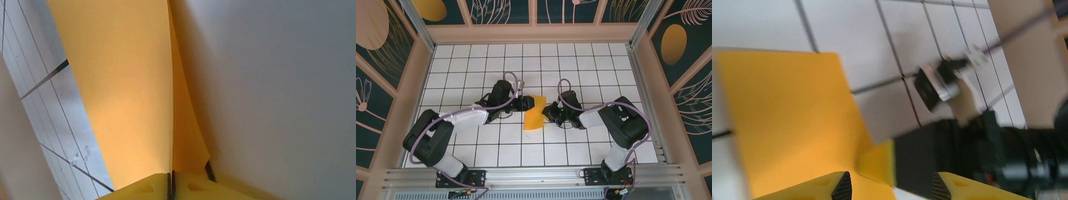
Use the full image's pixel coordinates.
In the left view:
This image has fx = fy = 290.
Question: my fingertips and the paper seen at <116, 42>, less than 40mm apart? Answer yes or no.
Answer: no

